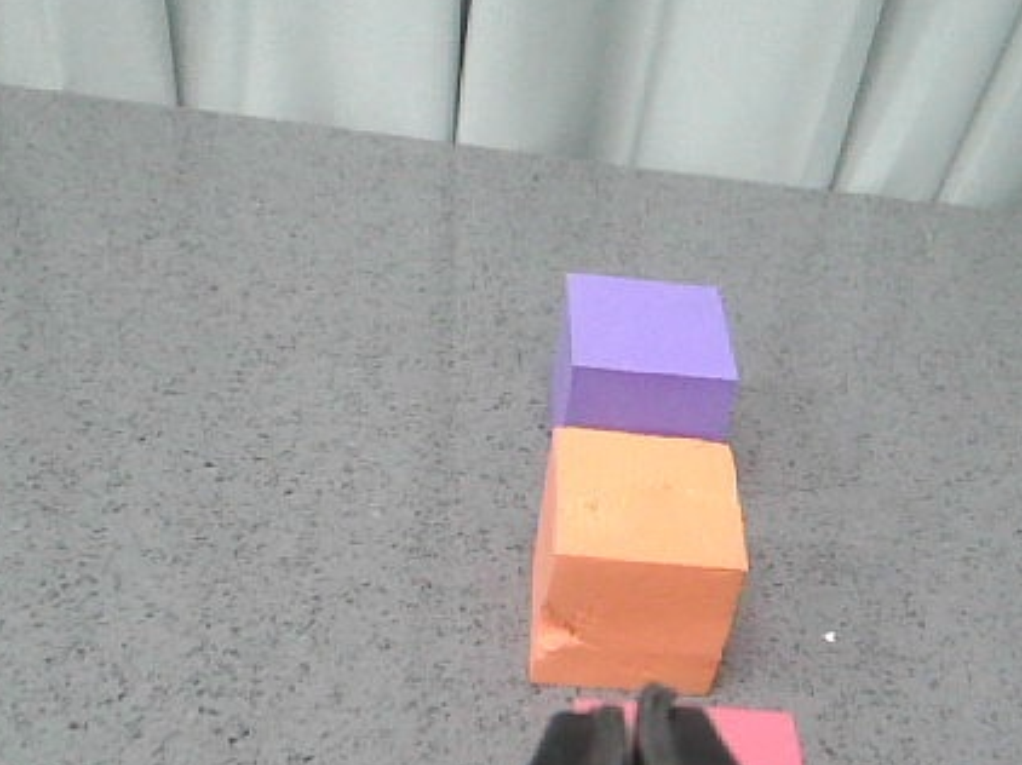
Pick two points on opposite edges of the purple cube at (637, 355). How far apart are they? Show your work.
Physical size ≈ 6.3 cm
Opposite edges: (561, 348), (735, 365)
Size in pixels = √((735 − 561)² + (365 − 348)²) = 175 px
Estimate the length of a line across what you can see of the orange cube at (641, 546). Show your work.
Physical size ≈ 8.2 cm
Opposite edges: (631, 687), (650, 436)
Size in pixels = √((650 − 631)² + (687 − 436)²) = 252 px
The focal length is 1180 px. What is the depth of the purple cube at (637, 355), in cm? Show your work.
Distance from the camera = focal length × physical size ÷ size in pixels = 1180 × 6.3 ÷ 175 = 42.5 cm
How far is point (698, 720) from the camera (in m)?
0.12
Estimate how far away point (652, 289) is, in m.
0.46
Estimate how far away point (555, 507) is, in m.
0.36
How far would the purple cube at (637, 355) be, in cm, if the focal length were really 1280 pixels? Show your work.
Distance from the camera = focal length × physical size ÷ size in pixels = 1280 × 6.3 ÷ 175 = 46.1 cm
